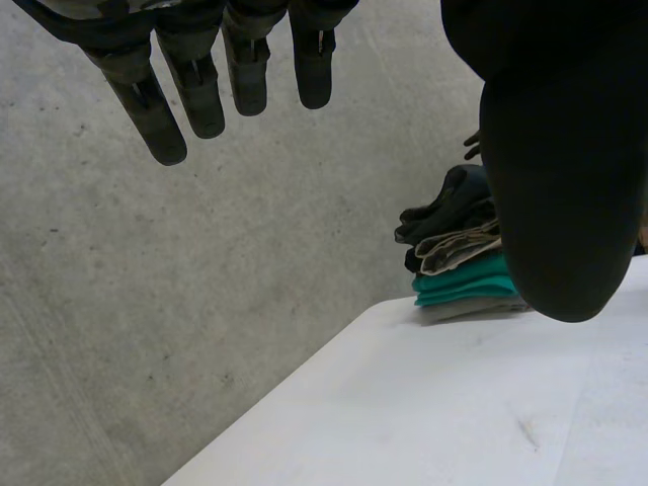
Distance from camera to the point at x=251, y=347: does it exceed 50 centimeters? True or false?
true
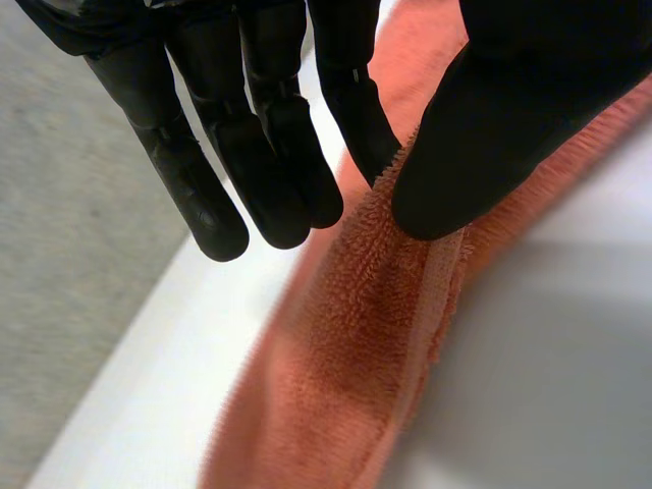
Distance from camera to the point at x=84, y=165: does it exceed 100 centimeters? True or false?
false
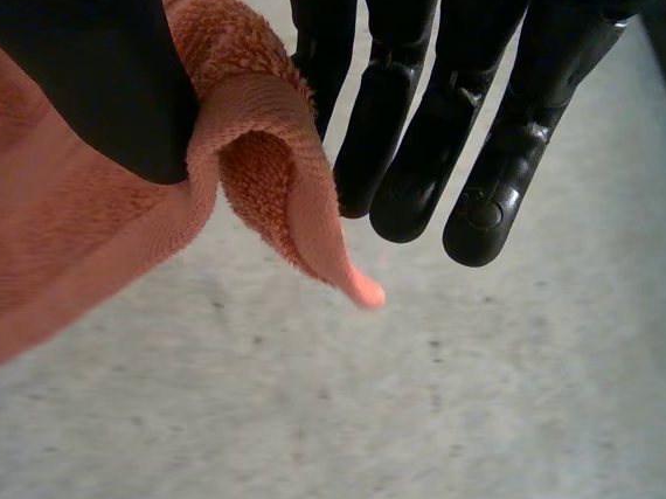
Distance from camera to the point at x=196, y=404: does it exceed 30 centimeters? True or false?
true
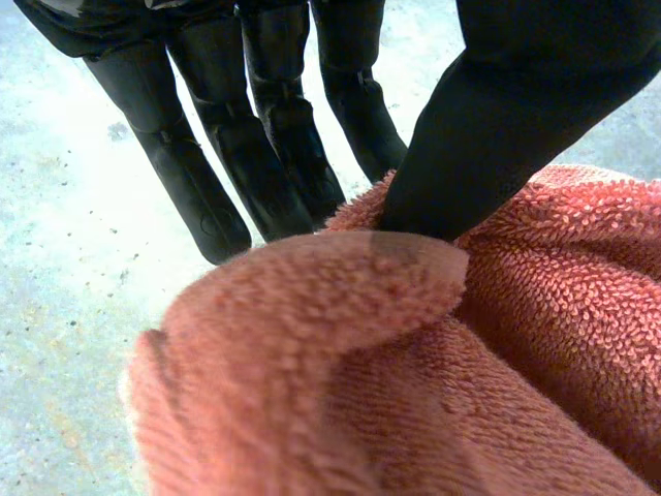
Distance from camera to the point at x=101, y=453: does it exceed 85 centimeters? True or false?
false
